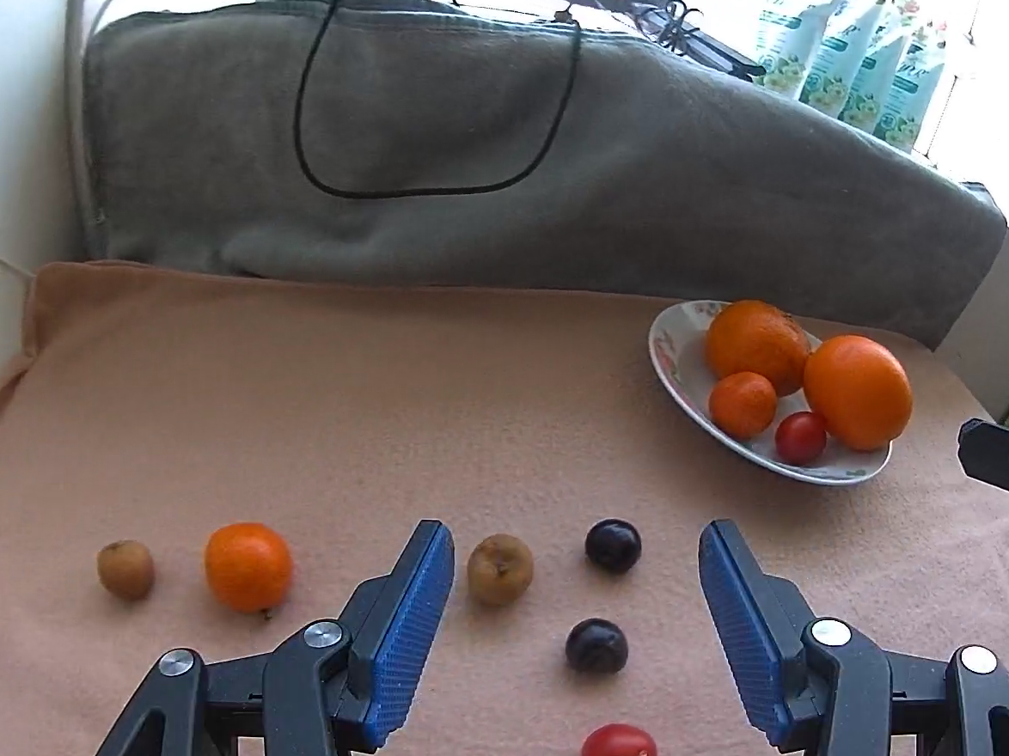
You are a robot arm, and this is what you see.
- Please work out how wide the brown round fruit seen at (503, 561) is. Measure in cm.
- Looks like 2.5 cm.
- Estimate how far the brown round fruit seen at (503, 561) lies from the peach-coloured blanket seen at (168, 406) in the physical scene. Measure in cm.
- That's roughly 20.6 cm.
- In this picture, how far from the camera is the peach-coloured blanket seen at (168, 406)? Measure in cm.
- The camera is 22.6 cm from the peach-coloured blanket seen at (168, 406).
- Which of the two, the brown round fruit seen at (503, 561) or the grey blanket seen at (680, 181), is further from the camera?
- The grey blanket lies farther out.
